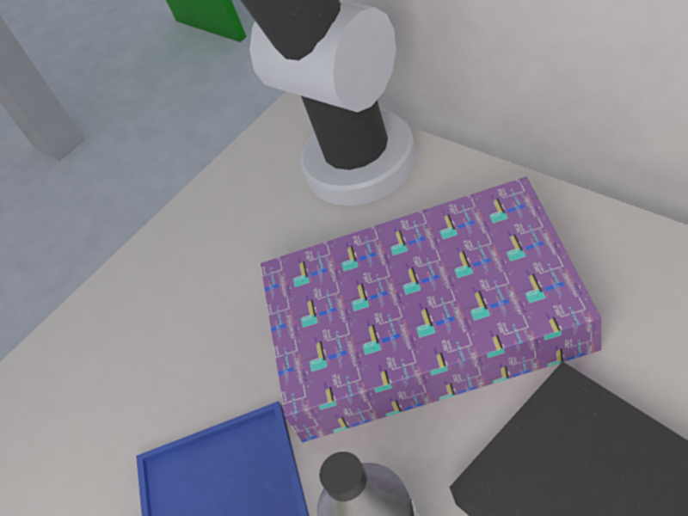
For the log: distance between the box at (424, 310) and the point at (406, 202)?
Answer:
21.1 cm.
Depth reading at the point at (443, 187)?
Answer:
93.8 cm.
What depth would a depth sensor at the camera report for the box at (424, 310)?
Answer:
76.3 cm.
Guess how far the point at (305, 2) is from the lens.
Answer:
75.8 cm.
